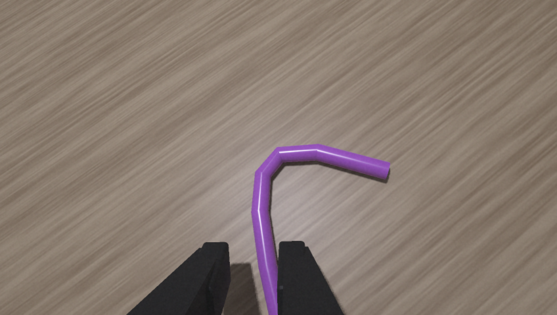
**Question:** Is the surface at (x=121, y=145) nearer to the point the photo was taken from than the surface at (x=490, y=256)? Answer in JSON.
**Answer:** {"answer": false}

**Question:** What's the camera depth reading for the surface at (x=494, y=59) (centimeters)? A rough figure will do. Answer in JSON.
**Answer:** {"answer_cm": 12}

**Question:** Guess how far the surface at (x=245, y=172) is from the lens. (Unit: centimeters) A rough figure will do. Answer in JSON.
**Answer:** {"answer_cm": 12}

**Question:** farther from camera: the surface at (x=57, y=249) or the surface at (x=131, y=92)? Answer in JSON.
**Answer:** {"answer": "surface at (x=131, y=92)"}

